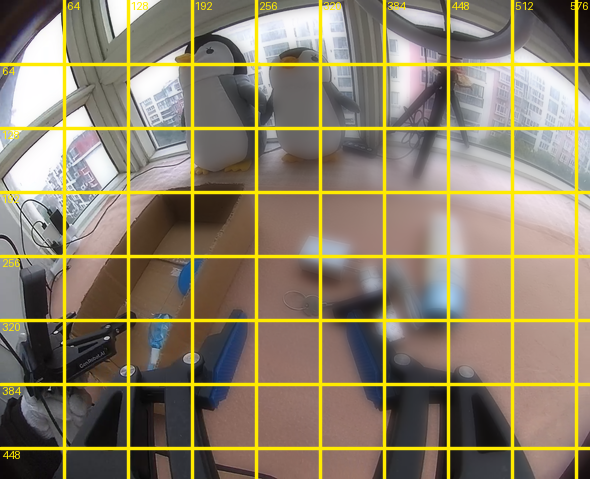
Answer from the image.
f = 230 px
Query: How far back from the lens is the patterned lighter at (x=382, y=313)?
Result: roughly 7.5 inches
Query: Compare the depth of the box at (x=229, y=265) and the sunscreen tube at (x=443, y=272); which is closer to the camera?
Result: the sunscreen tube
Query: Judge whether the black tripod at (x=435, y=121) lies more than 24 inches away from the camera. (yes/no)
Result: no
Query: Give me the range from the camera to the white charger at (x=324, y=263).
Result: roughly 8.7 inches
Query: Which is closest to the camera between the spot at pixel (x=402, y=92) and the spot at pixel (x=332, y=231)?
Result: the spot at pixel (x=332, y=231)
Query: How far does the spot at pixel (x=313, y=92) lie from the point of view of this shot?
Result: roughly 11.4 inches
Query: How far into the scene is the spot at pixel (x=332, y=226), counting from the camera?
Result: roughly 11.0 inches
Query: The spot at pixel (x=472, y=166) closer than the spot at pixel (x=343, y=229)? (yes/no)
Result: no
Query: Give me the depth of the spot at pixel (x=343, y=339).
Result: roughly 7.6 inches
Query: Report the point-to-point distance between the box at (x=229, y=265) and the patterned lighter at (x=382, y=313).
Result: roughly 6.2 inches
